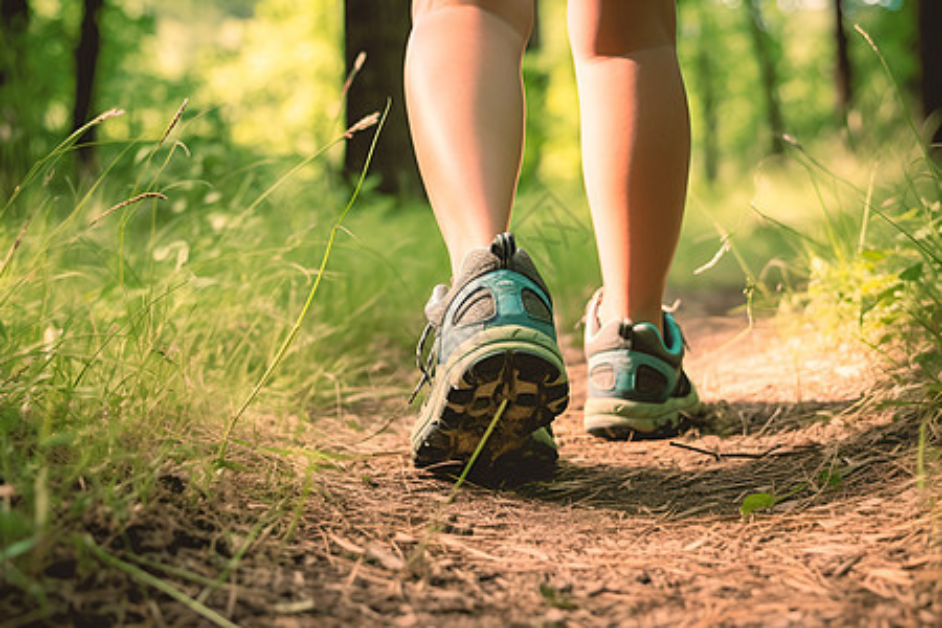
which nearer the white and teal sneaker at (490, 363) vs the surface at (911, 390) = The white and teal sneaker at (490, 363).
the shoe sole at (484, 394) z-depth = 0.837 meters.
depth reading for the thin weed stem at (315, 285) = 0.780 meters.
camera depth of the surface at (457, 208) = 0.913 meters.
the surface at (492, 480) depth estimate = 0.928 meters.
depth to the surface at (438, 21) = 0.950 meters.
distance from the shoe sole at (484, 394) to the white and teal sneaker at (490, 363) = 0.027 meters.
